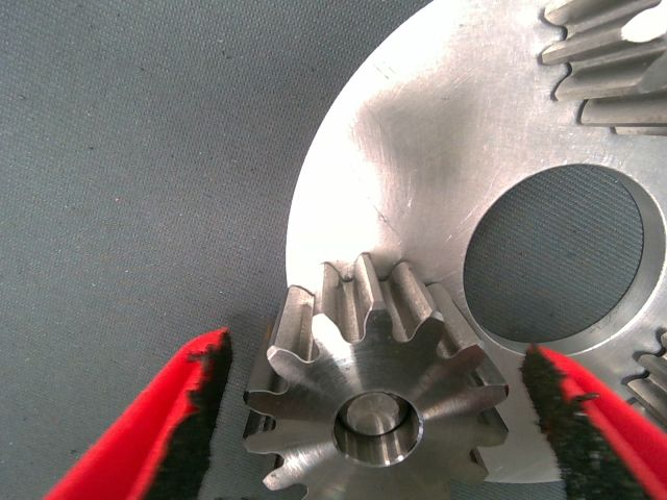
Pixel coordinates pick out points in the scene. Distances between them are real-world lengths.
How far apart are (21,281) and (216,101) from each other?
0.071m

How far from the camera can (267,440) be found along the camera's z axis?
76mm

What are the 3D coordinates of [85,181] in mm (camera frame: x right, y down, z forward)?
(-63, -18, 99)

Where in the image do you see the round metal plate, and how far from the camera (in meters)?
(417,136), 0.092 meters

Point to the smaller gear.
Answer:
[375, 396]

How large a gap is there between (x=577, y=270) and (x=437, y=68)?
66 millimetres

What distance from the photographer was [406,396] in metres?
0.074

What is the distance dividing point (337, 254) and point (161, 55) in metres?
0.061

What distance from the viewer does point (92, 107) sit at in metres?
0.094

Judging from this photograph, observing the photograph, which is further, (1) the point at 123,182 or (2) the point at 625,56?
(1) the point at 123,182

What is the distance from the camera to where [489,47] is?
86 millimetres

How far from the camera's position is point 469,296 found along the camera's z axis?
11.1cm

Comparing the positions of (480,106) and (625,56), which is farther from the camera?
(480,106)

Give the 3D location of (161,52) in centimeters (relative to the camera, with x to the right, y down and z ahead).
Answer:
(-4.1, -4.6, 9.1)

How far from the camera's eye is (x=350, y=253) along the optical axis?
100mm

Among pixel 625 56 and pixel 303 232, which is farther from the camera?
pixel 303 232

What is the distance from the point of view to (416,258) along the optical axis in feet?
0.331

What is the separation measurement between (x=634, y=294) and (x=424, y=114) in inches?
3.07

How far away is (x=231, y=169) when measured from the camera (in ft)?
0.326
